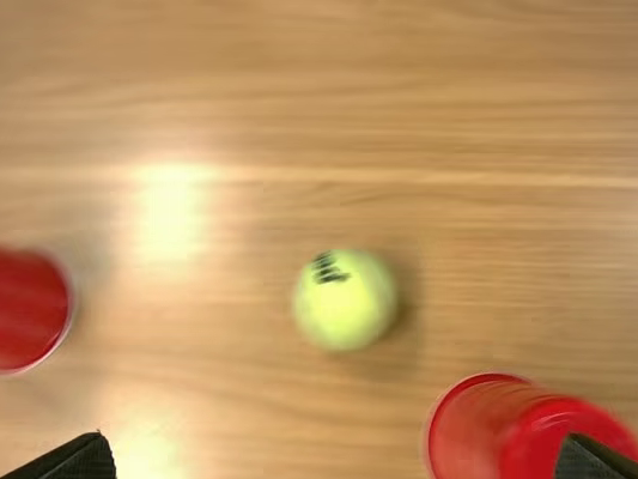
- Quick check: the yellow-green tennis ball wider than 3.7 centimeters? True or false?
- True.
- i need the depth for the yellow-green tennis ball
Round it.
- 27 centimeters.
